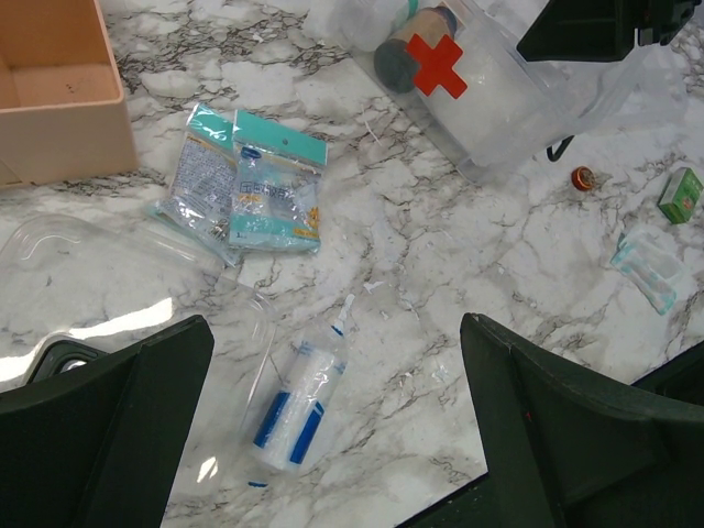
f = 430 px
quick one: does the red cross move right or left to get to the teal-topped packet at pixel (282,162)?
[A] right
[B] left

B

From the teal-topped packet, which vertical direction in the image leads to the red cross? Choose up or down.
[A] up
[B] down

A

